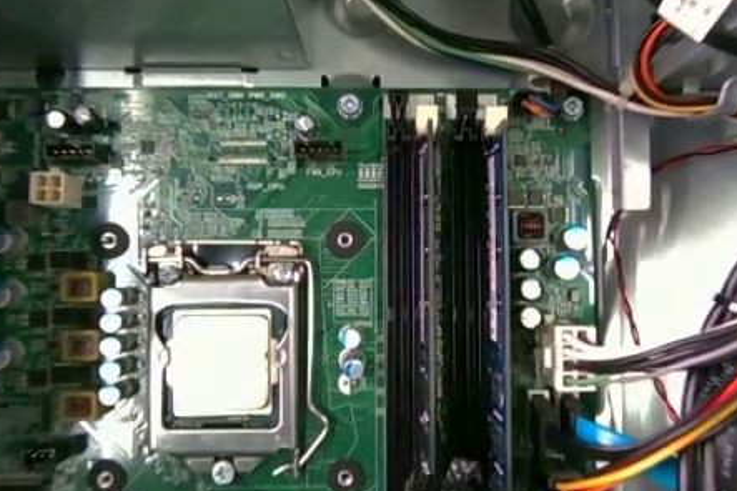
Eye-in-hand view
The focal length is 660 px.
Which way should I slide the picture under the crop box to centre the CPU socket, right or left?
right
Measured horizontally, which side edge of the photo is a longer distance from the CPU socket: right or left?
right
